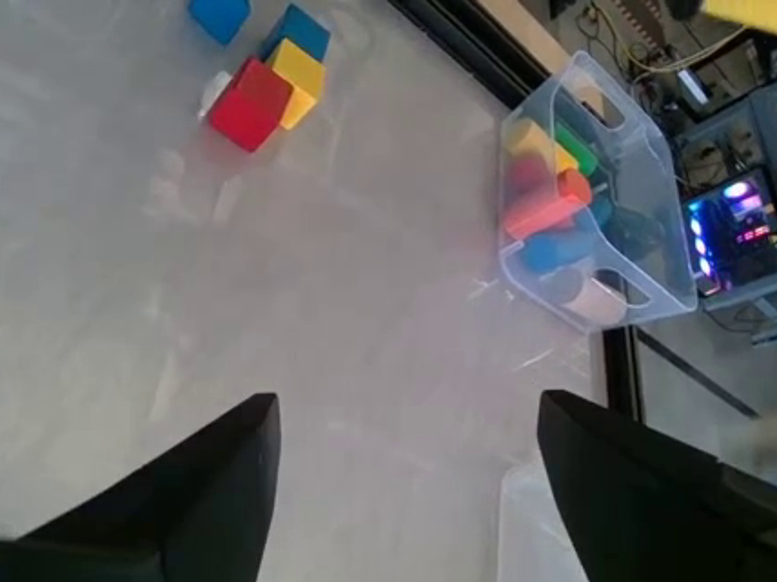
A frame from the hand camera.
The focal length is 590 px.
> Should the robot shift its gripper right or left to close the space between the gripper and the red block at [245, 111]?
left
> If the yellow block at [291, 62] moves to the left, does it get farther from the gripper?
Yes.
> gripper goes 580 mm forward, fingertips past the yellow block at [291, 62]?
Yes.
